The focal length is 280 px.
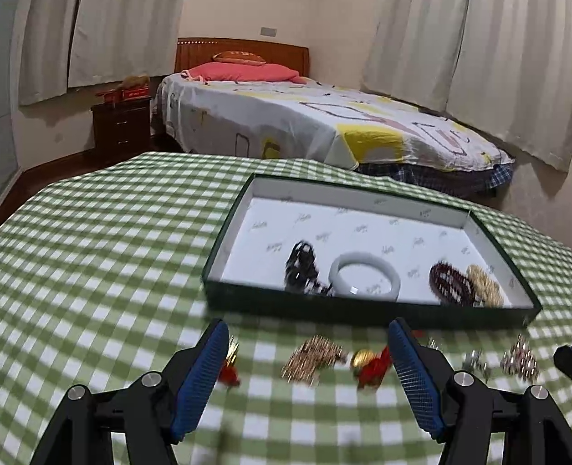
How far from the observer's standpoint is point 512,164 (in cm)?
126.0

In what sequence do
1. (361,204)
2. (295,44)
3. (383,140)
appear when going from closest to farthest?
(361,204), (383,140), (295,44)

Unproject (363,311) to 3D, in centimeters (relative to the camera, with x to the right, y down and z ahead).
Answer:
(5.9, 6.0, 20.3)

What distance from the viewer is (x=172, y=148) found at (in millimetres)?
2053

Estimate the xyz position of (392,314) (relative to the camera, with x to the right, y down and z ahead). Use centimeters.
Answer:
(8.4, 6.4, 20.3)

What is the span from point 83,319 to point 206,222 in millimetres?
182

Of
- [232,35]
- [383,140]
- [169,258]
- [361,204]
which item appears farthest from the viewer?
[232,35]

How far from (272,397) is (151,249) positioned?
198mm

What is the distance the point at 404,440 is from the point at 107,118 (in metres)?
2.244

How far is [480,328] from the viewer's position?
0.213 m

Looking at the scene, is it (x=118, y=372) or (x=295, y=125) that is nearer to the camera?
(x=118, y=372)

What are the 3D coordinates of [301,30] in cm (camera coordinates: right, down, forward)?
(11.0, -216.0, 243.4)

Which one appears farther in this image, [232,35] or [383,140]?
[232,35]

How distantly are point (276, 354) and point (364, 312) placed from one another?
0.243ft

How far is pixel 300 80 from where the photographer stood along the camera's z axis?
2.150m

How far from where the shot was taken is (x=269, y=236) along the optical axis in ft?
1.024

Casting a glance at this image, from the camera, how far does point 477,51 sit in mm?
1202

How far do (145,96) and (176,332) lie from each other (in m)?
2.114

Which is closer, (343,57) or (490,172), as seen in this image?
(490,172)

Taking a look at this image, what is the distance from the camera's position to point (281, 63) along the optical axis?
97.77 inches

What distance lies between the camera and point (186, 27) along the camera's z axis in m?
1.862

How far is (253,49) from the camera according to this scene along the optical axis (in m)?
2.263

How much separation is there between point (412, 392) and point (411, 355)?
0.045 feet
